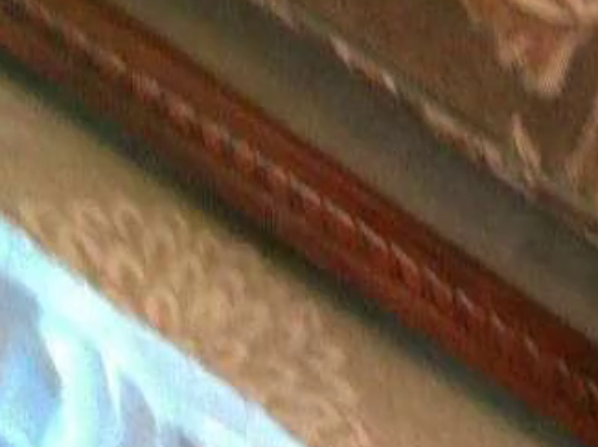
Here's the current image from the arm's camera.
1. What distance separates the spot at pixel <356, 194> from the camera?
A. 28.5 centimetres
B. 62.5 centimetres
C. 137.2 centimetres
B
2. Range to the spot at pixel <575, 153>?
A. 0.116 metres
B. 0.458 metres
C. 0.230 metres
B
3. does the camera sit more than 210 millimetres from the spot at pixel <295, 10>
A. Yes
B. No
A
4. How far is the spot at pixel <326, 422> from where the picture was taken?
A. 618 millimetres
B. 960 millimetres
A
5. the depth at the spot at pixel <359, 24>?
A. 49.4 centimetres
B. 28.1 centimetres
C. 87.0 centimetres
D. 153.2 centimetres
A
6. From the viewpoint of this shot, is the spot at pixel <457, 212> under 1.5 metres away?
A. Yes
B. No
A
